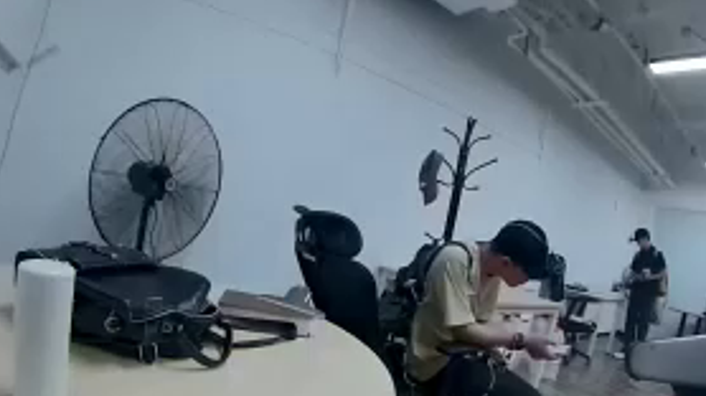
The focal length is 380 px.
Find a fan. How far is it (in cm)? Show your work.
Location: (158, 161)
Opposite edges: (90, 178), (219, 178)
Apparent span = 219 − 90 = 129 px
Physical span ≈ 60.1 cm
Depth = focal length × physical span / apparent span = 380 × 60.1 / 129 = 177.0 cm
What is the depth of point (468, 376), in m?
1.31
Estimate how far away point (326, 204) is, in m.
2.48
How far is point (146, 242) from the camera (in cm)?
172.3
